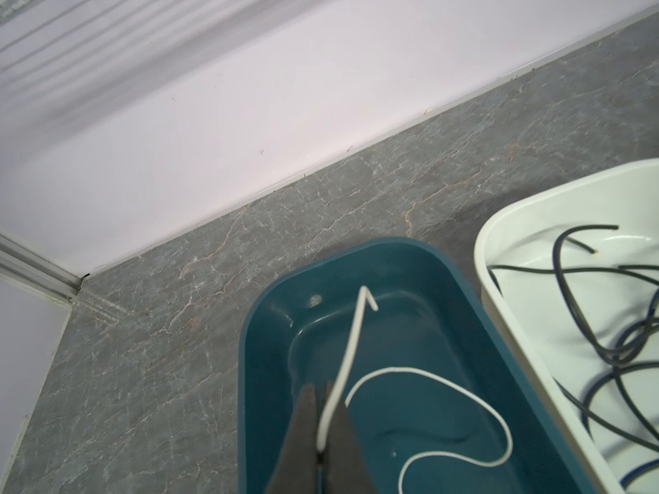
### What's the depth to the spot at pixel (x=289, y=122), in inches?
around 15 inches

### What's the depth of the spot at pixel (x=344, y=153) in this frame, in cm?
around 41 centimetres

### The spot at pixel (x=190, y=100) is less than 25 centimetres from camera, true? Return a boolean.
false

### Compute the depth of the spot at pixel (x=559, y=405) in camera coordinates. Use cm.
around 14 centimetres

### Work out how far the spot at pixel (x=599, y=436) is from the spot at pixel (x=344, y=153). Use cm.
around 36 centimetres

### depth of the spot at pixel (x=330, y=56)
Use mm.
around 345 millimetres

